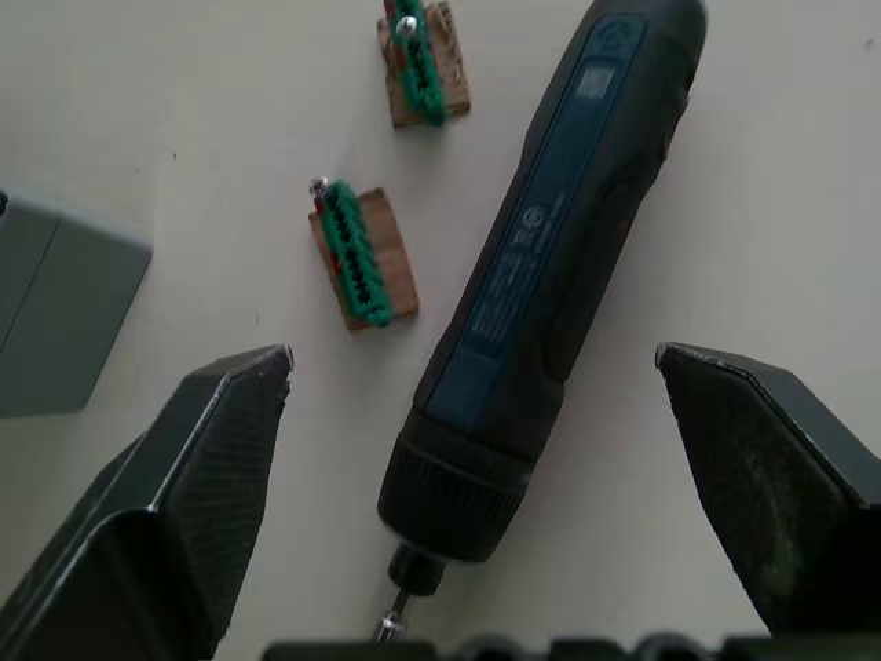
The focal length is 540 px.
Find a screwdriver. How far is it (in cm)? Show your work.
Pixel: (487, 398)
Endpoints: (465, 290), (584, 339)
Span in the image = √((584 - 465)² + (339 - 290)²) = 129 px
Physical span ≈ 3.4 cm
Distance = focal length × physical span / span in the image = 540 × 3.4 / 129 = 14.2 cm
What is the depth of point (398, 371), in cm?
17.8
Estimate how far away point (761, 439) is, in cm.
7.0
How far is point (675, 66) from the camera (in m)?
0.139
